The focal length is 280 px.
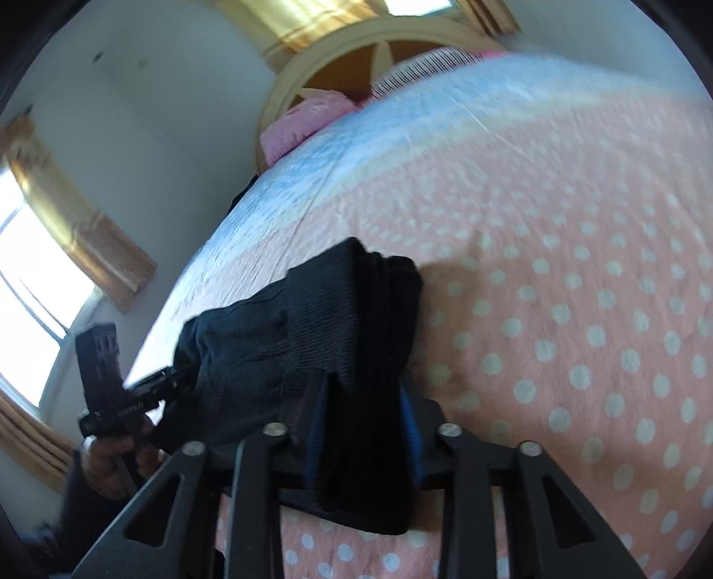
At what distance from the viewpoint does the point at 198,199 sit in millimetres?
1818

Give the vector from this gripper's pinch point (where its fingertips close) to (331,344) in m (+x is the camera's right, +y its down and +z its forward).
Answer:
(-0.014, -0.019, -0.003)

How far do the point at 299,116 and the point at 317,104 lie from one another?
0.378 feet

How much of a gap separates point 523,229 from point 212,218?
2.29 m

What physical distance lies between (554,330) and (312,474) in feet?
0.35

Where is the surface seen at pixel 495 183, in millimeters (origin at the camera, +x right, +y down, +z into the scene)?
(109, -99, 184)

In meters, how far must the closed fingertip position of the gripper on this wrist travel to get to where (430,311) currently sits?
0.05

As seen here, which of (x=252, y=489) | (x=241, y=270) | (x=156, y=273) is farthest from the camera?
(x=156, y=273)

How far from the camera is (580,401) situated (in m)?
0.07

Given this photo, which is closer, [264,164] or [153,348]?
[153,348]

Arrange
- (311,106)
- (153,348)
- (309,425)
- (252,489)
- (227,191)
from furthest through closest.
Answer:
1. (227,191)
2. (311,106)
3. (153,348)
4. (309,425)
5. (252,489)

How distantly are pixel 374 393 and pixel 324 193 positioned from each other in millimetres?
382

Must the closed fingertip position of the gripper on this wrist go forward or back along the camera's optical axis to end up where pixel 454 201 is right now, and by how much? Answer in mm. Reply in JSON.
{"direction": "forward", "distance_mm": 70}

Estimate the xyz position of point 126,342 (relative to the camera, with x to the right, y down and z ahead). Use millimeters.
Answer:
(-1334, 202, 1145)

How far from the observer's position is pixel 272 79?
4.249ft

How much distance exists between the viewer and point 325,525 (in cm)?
10.6

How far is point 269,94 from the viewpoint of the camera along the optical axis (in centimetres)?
134.8

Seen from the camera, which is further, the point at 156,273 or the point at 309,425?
the point at 156,273

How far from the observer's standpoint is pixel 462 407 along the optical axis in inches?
4.08

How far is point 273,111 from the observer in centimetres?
144.5

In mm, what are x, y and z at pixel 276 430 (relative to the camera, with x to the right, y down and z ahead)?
(-25, 38, 75)

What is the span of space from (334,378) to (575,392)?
0.10 metres

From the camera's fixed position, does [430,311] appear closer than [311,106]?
Yes

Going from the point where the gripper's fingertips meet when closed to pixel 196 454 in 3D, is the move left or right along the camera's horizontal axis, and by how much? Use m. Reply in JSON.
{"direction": "left", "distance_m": 0.048}

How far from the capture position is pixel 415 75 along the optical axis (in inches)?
37.75

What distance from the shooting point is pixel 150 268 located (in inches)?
52.99

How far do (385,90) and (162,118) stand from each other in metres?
1.86
